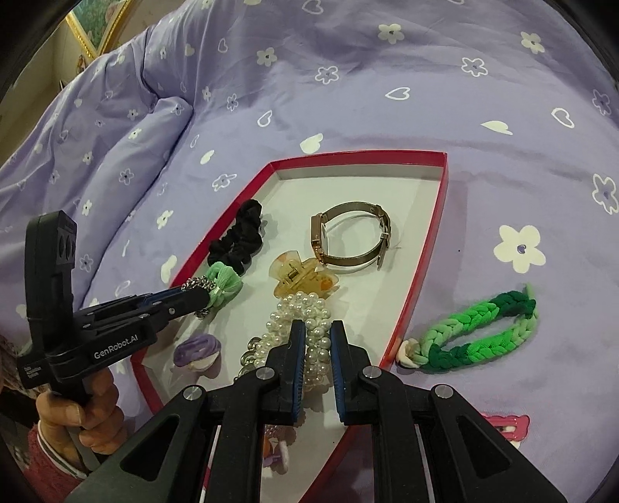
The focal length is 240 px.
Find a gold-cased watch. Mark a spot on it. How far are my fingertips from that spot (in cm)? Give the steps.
Where the fingertips would meet: pixel (316, 330), depth ≈ 12.9 cm
Gold-cased watch: pixel (319, 236), depth ≈ 17.0 cm
Forward = object depth − fingertip depth = 17.0 − 12.9 = 4.1 cm
Right of the fingertips ≈ 0.2 cm
Down from the fingertips ≈ -5.7 cm
Distance = √(forward² + right² + down²) = √(4.1² + 0.2² + (-5.7)²) = 7.0 cm
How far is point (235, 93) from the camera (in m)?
0.407
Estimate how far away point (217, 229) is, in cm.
24.7
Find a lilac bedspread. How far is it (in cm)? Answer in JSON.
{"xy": [151, 142], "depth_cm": 47.7}
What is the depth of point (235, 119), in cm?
42.2
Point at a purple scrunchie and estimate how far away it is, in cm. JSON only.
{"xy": [198, 346], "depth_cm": 17.0}
